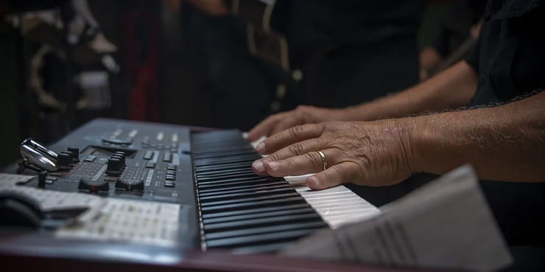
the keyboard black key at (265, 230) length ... 94 millimeters.
